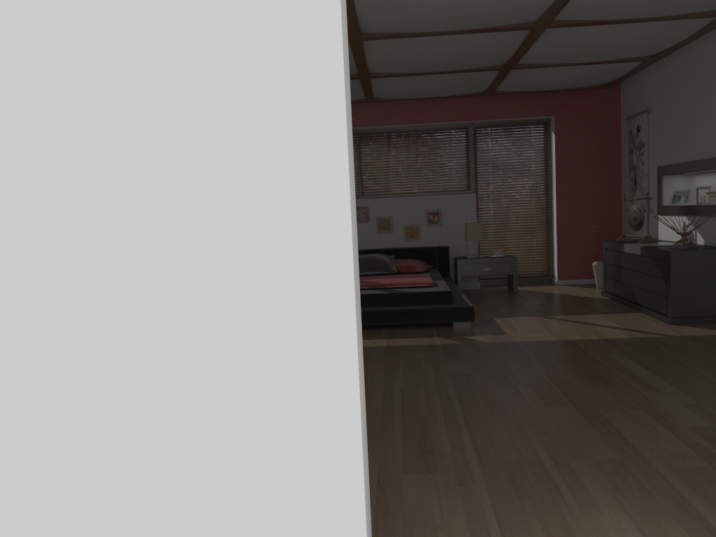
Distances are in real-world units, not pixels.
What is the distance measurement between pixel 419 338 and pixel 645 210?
11.4 feet

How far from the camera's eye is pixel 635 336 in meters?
4.75

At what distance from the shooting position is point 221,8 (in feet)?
4.90

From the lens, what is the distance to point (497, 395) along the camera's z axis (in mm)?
3460

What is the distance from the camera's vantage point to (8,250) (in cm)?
159

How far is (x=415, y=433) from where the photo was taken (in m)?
2.93

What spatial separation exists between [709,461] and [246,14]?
2385 millimetres

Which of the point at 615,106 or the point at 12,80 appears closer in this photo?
the point at 12,80

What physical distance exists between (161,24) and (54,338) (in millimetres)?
838

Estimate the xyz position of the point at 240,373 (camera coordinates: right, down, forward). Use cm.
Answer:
(-30, 27, 158)

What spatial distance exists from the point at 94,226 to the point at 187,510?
2.54 ft

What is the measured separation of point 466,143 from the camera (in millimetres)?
7957

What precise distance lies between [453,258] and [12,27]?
6.60 meters

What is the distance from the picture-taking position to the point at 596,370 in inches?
152

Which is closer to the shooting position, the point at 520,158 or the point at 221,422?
the point at 221,422

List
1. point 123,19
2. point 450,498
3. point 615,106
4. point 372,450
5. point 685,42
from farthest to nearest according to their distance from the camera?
point 615,106 → point 685,42 → point 372,450 → point 450,498 → point 123,19

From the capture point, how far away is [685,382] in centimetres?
352

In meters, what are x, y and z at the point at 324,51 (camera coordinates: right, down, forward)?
(-0.08, -0.52, 1.49)

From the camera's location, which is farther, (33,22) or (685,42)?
(685,42)

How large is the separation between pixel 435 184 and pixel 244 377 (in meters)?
6.74

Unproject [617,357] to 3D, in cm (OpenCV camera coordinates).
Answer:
(174, 60, 415)

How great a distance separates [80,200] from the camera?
1.56 metres

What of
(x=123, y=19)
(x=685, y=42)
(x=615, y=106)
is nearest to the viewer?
(x=123, y=19)
